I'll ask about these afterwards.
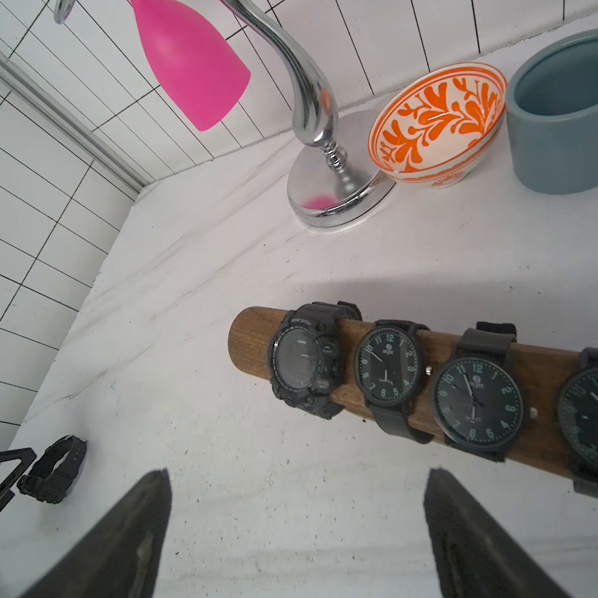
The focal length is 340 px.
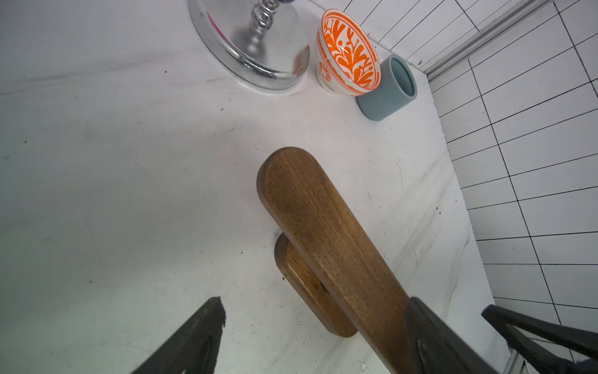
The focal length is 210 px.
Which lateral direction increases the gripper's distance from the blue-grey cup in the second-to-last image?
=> Left.
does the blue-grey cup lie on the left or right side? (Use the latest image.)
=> Right.
